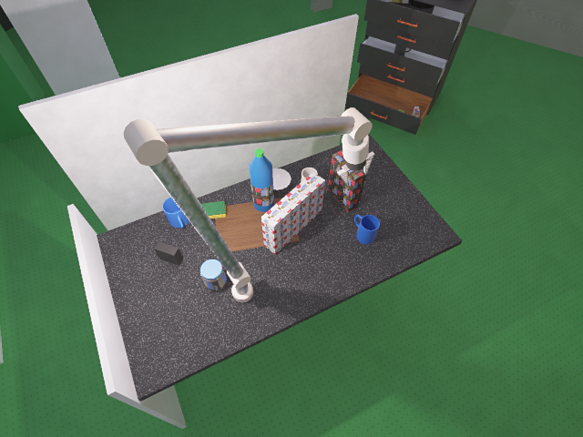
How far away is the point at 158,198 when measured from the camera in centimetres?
187.8

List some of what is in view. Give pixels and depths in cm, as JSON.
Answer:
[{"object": "box", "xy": [338, 187], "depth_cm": 156.4}, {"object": "sponge", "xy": [215, 209], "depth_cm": 156.2}, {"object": "mug", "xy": [368, 224], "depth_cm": 151.5}]

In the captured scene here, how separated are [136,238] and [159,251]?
0.593ft

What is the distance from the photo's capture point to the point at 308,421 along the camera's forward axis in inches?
69.01

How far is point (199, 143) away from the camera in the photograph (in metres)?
0.72

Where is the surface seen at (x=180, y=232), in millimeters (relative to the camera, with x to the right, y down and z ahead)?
(-444, 57, 1535)

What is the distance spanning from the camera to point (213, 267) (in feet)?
4.36

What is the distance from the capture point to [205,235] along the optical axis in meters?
0.96

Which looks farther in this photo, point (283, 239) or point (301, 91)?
point (301, 91)

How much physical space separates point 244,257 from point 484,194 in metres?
1.79

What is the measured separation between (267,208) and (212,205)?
0.739 feet

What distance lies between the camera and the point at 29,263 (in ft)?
7.21

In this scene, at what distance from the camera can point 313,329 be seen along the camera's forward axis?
1994 mm

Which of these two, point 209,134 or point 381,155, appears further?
point 381,155

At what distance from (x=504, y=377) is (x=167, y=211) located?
176.3 centimetres

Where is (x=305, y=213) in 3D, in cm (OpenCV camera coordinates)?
(5.4, -1.9, 147.4)

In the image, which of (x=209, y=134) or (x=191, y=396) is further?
(x=191, y=396)

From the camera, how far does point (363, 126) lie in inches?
36.71
